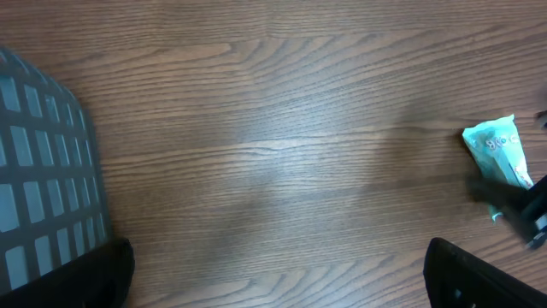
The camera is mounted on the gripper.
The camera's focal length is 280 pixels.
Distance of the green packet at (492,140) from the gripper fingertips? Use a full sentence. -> The green packet at (492,140) sits 373 millimetres from the gripper's fingertips.
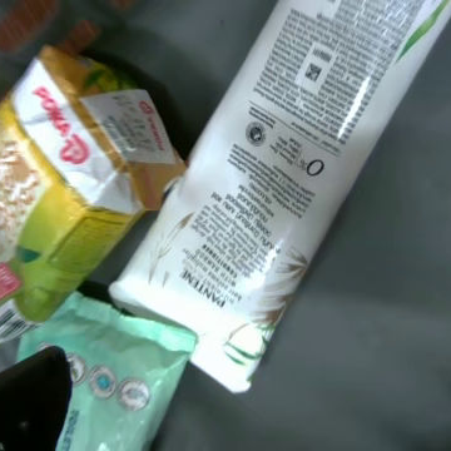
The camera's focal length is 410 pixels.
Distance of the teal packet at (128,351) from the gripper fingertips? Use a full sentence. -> The teal packet at (128,351) sits 104 millimetres from the gripper's fingertips.
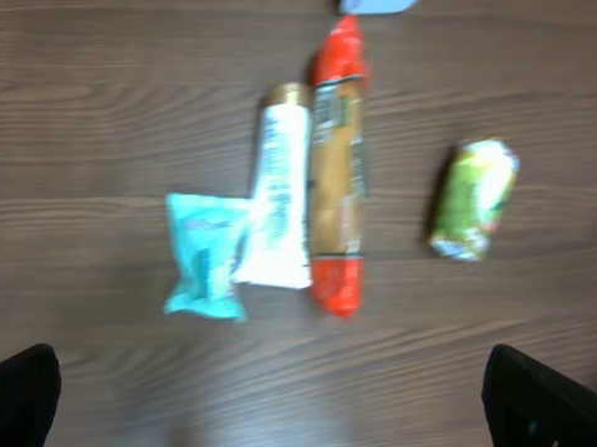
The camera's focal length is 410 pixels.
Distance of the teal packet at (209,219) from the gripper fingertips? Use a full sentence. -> The teal packet at (209,219) sits 335 millimetres from the gripper's fingertips.
